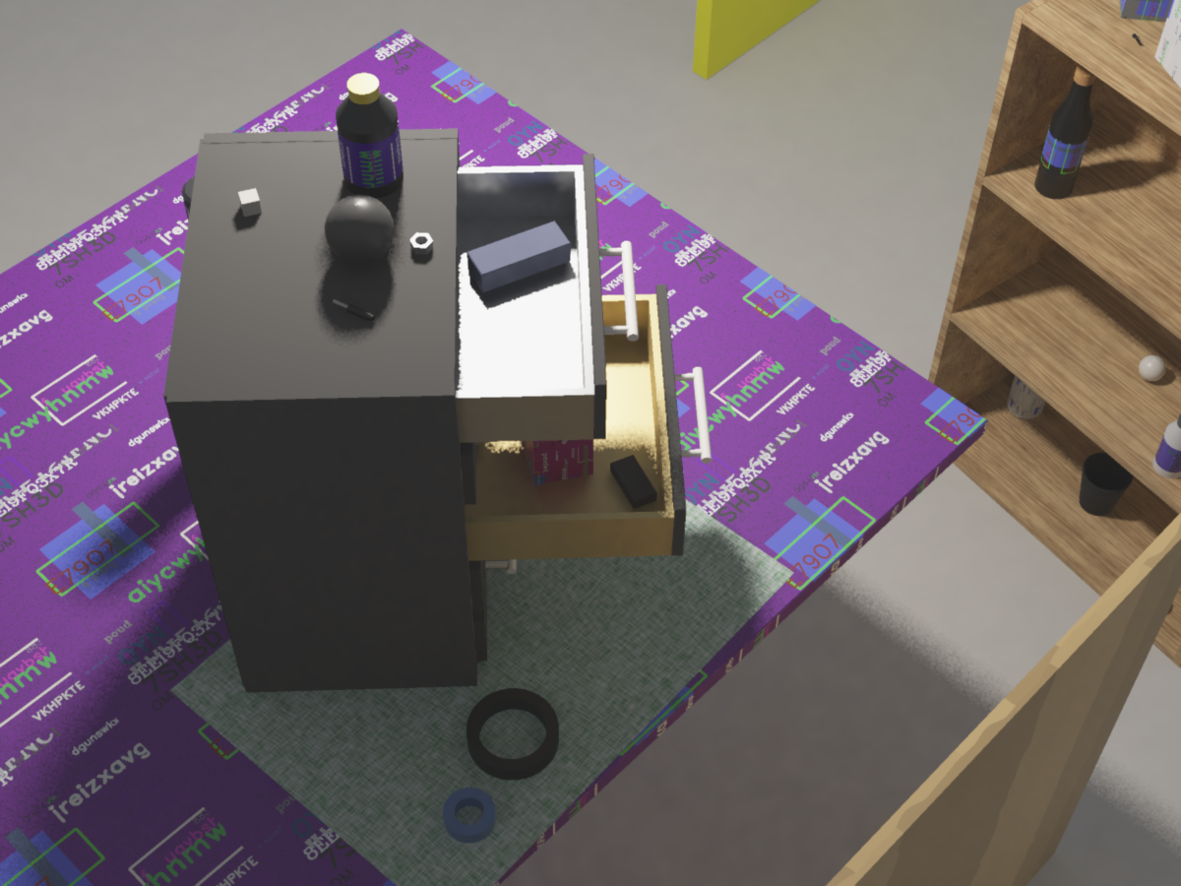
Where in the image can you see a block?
[633,481]

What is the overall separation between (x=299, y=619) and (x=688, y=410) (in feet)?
2.040

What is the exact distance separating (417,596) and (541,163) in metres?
0.895

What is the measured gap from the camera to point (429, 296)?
1727 mm

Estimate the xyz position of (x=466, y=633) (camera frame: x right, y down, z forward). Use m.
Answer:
(-0.136, 0.207, 1.965)

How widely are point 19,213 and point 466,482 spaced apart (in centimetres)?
221.9

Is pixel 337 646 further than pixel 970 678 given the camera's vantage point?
No

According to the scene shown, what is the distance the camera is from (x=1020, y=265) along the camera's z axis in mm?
3126

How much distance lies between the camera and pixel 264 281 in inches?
68.41

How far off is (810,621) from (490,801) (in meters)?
1.242

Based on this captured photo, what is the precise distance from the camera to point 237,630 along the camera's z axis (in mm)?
1943

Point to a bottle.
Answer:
[369, 139]

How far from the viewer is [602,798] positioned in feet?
9.418

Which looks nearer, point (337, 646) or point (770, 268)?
point (337, 646)

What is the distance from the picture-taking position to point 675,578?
2.146 m

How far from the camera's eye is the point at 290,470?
1727 millimetres

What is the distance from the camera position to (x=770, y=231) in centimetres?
366.6

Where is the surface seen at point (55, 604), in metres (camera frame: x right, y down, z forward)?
(-0.627, 0.190, 2.116)

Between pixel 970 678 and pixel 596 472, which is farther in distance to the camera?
pixel 970 678
